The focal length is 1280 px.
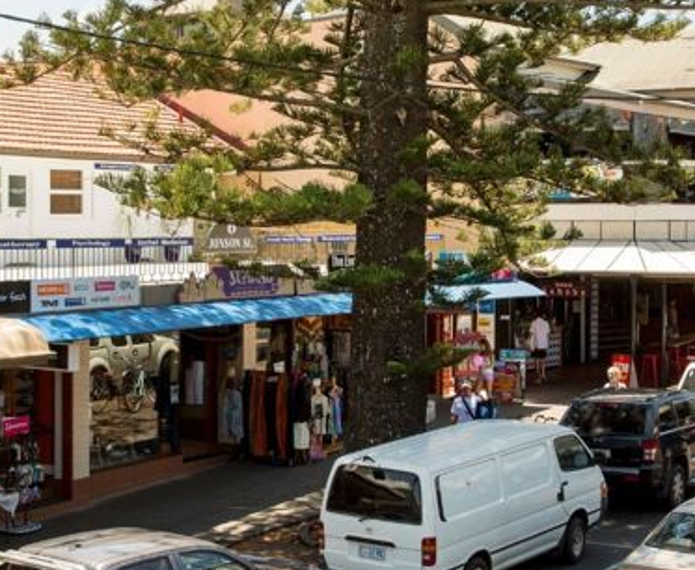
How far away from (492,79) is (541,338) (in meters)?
14.2

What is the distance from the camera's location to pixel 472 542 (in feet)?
48.6

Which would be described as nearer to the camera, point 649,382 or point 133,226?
point 133,226

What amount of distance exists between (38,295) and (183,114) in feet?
28.4

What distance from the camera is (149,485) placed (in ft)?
69.6

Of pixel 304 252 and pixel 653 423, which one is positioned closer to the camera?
pixel 653 423

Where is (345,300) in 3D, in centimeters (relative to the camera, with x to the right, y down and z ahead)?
(-4, 29, 2377)

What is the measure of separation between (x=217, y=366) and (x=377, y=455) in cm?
903

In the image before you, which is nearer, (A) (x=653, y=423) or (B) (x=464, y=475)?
(B) (x=464, y=475)

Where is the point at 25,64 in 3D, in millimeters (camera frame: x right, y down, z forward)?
(-4334, -2968, 16924)

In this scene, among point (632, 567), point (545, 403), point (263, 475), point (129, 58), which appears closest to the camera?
point (632, 567)

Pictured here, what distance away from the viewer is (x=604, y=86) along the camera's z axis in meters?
35.9

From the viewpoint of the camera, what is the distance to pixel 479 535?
1497cm

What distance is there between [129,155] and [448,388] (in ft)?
31.6

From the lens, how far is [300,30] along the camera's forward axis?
20.0 m

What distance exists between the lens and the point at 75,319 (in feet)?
59.9

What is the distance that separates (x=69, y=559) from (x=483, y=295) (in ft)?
29.6

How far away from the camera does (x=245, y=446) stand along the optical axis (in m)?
23.2

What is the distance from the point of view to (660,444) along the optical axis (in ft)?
63.9

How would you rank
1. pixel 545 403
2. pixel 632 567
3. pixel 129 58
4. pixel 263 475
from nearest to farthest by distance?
pixel 632 567
pixel 129 58
pixel 263 475
pixel 545 403

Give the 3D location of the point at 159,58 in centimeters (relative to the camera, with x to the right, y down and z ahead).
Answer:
(-257, -309, 1727)

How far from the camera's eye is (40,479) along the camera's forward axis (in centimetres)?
1889

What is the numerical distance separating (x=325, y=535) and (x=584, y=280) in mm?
20505
